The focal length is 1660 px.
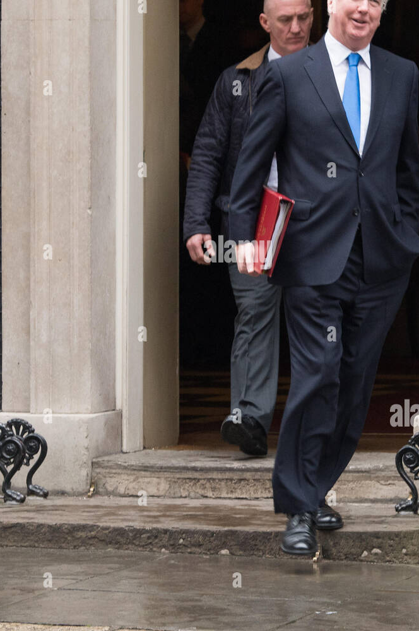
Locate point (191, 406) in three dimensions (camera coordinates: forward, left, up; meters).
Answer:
(10.36, 0.11, -0.57)

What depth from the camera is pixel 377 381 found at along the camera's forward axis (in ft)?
37.9

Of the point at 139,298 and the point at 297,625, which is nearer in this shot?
the point at 297,625

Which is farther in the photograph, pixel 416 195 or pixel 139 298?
pixel 139 298

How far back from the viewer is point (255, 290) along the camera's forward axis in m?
7.75

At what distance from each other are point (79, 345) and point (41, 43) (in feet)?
4.65

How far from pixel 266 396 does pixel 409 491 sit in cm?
90

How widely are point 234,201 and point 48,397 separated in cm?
193

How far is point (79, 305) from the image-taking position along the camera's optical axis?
7.71 metres

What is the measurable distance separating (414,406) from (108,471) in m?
2.13

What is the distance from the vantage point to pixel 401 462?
6.77 metres

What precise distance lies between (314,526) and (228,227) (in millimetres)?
2132

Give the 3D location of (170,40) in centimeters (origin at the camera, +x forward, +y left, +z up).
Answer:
(849, 20, 141)

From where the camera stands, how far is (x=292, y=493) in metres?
6.19

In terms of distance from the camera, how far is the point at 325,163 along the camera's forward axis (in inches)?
244

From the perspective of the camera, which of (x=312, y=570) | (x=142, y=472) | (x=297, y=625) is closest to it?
(x=297, y=625)

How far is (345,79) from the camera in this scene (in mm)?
6296

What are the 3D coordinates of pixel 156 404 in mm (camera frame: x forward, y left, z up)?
(8321, 264, -444)

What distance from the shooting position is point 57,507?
24.0 ft

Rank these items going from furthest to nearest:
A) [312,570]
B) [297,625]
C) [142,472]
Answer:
[142,472], [312,570], [297,625]

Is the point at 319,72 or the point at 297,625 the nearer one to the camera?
the point at 297,625

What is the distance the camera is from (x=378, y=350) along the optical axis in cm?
637

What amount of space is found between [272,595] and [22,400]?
244 centimetres
